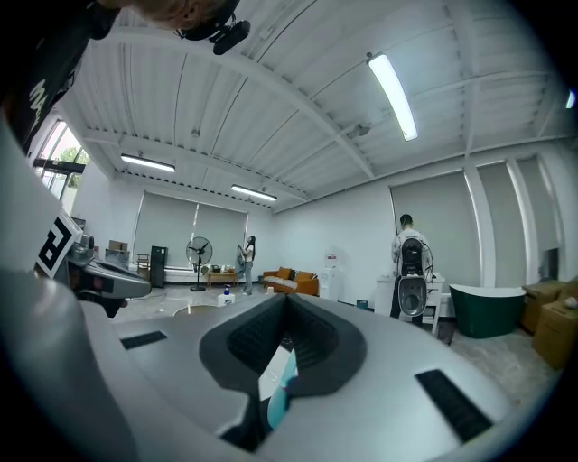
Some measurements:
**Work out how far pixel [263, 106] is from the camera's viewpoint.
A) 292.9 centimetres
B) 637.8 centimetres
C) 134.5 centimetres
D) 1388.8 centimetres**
C

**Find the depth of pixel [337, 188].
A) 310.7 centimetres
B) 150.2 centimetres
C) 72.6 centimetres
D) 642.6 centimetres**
A

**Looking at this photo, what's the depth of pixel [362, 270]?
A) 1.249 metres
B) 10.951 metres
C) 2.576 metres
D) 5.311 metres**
C

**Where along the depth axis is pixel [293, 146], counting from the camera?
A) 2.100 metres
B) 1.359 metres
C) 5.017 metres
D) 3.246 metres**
A

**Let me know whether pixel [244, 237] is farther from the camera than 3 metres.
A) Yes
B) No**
A

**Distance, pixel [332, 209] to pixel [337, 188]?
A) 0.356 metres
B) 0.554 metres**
B

